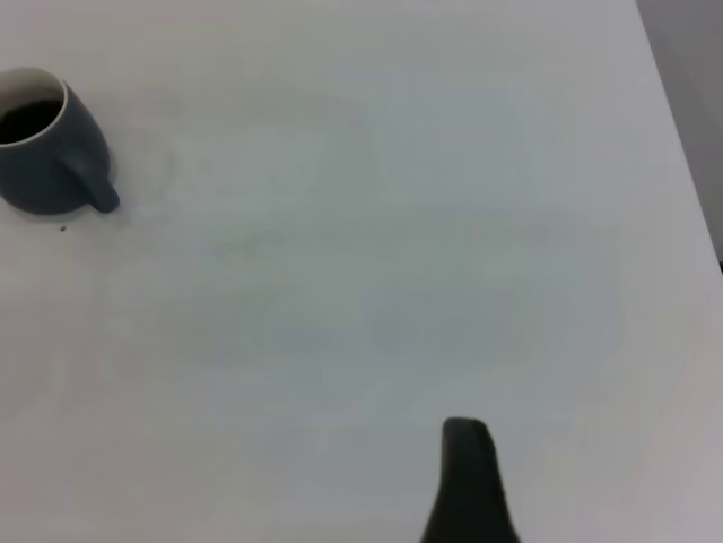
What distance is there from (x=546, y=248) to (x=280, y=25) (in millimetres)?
335

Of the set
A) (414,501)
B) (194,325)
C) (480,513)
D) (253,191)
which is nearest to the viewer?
(480,513)

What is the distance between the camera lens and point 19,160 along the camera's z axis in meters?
0.487

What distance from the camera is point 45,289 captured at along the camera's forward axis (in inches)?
20.84

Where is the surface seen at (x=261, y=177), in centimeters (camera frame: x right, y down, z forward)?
(-8.0, -8.5, 58.4)

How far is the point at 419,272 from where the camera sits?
545mm

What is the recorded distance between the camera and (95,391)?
49.2 centimetres

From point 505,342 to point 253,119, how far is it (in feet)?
0.964

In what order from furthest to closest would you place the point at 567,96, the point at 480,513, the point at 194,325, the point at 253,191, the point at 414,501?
the point at 567,96, the point at 253,191, the point at 194,325, the point at 414,501, the point at 480,513

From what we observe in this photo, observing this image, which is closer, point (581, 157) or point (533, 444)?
point (533, 444)

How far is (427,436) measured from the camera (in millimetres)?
482

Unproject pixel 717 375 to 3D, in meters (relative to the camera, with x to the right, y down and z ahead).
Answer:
(0.266, 0.072, 0.510)

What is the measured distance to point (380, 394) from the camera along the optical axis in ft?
1.626

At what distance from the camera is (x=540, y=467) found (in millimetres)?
474

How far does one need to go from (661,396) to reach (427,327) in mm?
174

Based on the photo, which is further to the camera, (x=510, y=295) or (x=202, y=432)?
(x=510, y=295)

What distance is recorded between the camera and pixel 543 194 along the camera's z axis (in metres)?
0.583

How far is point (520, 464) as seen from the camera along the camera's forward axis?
475mm

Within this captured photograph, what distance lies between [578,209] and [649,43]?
0.280 m

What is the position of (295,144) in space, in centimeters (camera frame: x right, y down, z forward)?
(-5.2, -11.6, 60.2)

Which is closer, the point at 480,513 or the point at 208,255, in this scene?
the point at 480,513

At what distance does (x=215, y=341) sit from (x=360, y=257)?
0.431 ft

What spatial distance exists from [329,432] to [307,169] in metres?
0.230
